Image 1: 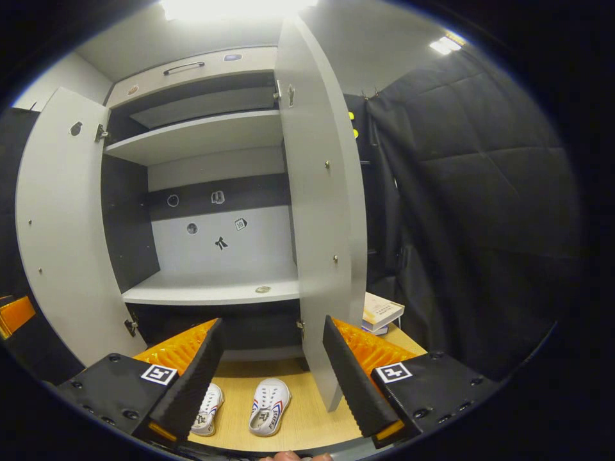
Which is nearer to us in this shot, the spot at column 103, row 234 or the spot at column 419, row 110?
The spot at column 103, row 234
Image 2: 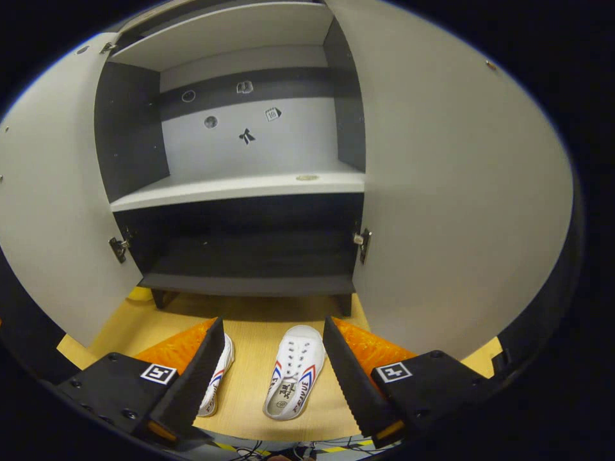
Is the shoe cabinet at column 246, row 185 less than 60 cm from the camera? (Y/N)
Y
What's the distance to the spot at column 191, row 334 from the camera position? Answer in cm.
Approximately 9.5 cm
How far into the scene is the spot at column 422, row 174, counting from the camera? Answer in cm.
Approximately 15.0 cm
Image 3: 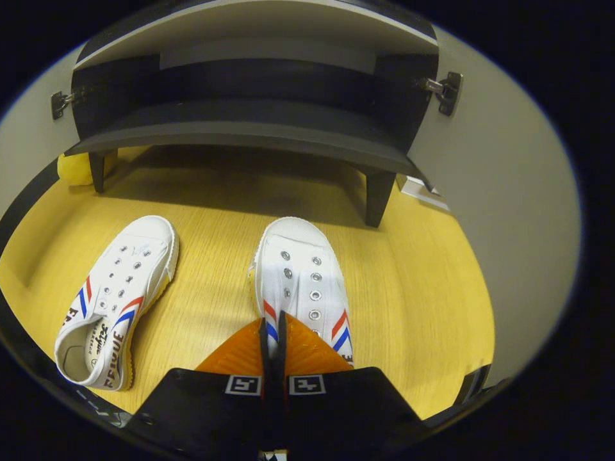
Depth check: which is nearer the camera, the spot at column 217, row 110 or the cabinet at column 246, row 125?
The cabinet at column 246, row 125
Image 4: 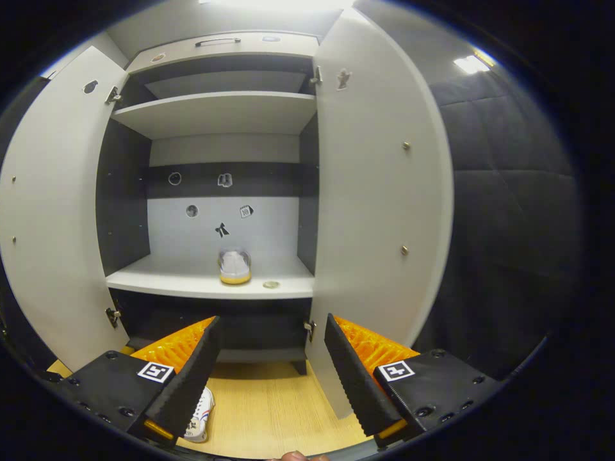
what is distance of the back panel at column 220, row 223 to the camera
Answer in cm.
Approximately 59.2 cm
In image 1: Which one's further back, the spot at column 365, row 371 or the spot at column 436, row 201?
The spot at column 436, row 201
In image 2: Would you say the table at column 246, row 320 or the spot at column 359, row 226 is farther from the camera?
The table at column 246, row 320
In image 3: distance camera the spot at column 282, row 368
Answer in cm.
Approximately 7.8 cm
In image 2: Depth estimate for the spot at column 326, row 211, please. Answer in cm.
Approximately 57.5 cm
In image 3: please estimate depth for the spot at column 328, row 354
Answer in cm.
Approximately 9.2 cm
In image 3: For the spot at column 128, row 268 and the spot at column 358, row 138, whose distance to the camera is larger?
The spot at column 358, row 138
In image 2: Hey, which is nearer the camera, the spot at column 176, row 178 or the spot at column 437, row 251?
The spot at column 437, row 251
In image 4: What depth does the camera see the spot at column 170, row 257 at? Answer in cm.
Approximately 52.5 cm
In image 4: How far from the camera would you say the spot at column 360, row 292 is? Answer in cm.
Approximately 23.1 cm
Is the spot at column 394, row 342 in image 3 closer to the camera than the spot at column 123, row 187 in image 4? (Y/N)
Y
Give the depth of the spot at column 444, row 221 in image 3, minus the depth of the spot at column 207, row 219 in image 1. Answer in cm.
-27.6 cm
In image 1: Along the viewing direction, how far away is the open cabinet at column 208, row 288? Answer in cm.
Approximately 43.9 cm
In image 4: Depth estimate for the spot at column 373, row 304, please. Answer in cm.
Approximately 20.2 cm
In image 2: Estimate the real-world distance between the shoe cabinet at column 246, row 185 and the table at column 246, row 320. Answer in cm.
Approximately 33.1 cm
